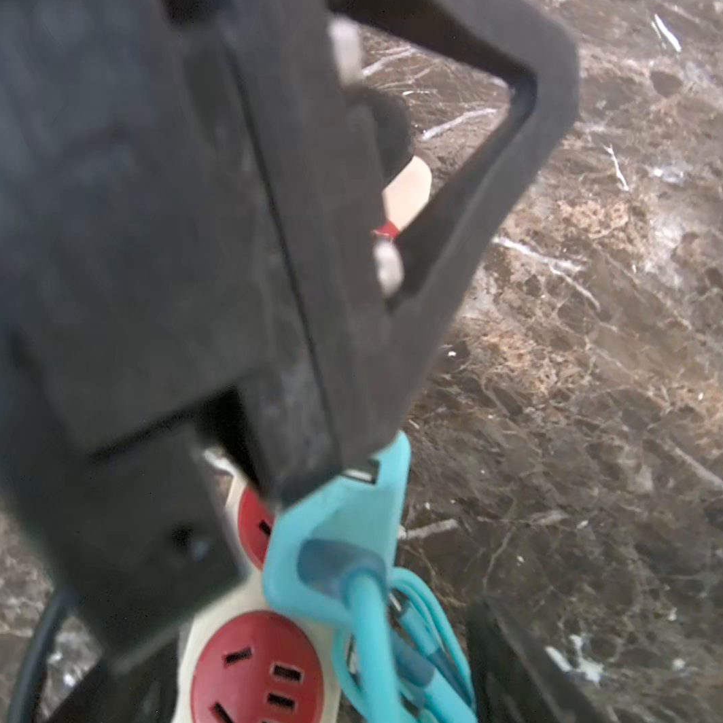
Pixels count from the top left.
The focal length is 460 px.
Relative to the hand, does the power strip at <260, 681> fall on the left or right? left
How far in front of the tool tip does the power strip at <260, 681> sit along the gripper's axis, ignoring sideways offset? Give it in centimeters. 1.2
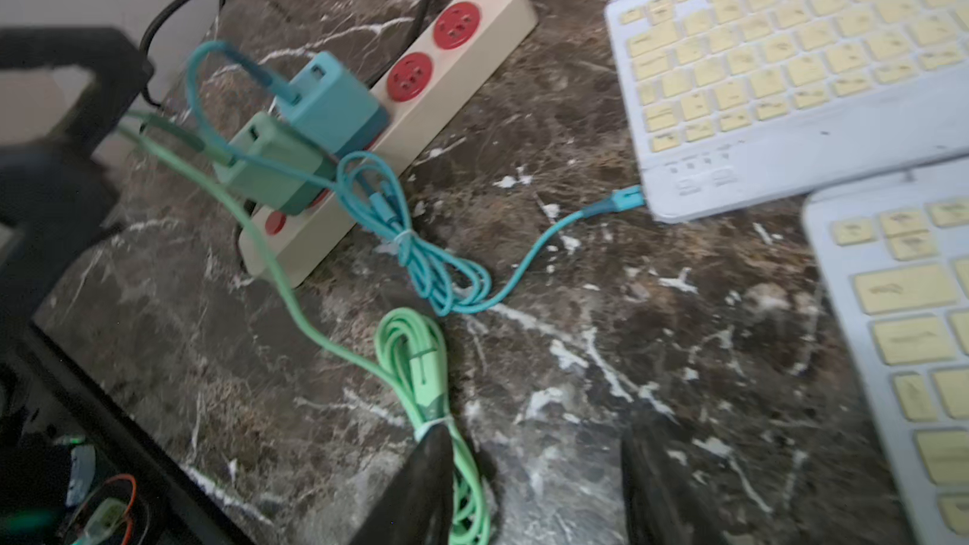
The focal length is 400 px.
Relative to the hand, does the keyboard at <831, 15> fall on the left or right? right
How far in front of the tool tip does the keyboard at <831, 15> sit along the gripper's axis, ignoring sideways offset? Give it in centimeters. 15.8
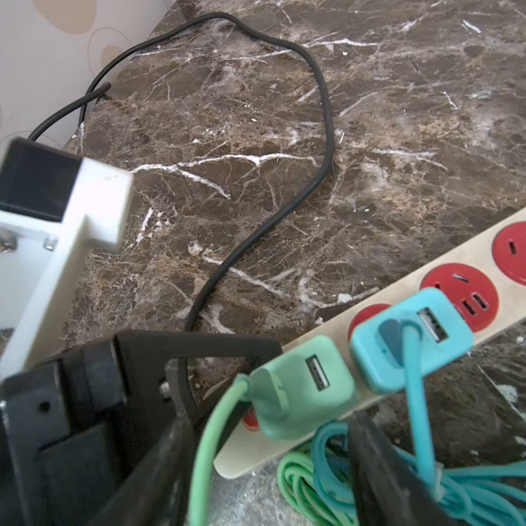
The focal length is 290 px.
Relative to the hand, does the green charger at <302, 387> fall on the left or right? right
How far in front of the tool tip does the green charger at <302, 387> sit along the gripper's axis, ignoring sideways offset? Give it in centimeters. 3.5
